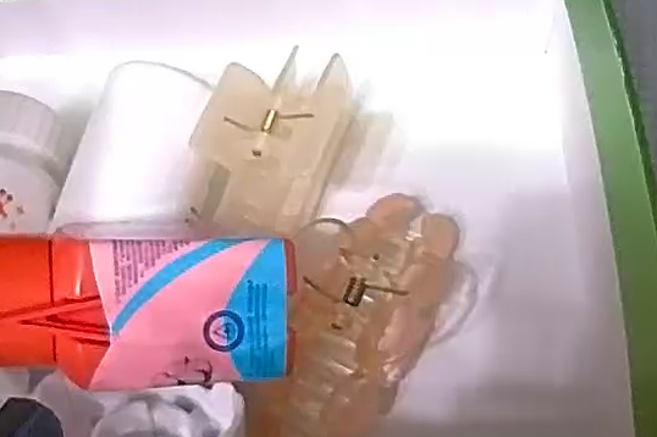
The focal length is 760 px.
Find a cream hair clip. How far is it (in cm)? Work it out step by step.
Position in the image: (274, 132)
Edges: (192, 136), (342, 145)
Apparent size = √((342 − 192)² + (145 − 136)²) = 150 px
Actual size ≈ 4.7 cm
Depth = focal length × actual size / apparent size = 760 × 4.7 / 150 = 23.8 cm
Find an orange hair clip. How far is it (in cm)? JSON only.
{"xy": [368, 331], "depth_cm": 20.4}
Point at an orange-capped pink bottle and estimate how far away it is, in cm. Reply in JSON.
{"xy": [134, 311], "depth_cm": 16.4}
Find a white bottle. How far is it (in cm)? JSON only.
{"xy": [134, 148], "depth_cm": 23.3}
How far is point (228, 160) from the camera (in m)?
0.230
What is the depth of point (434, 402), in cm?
22.4
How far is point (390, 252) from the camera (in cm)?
22.2
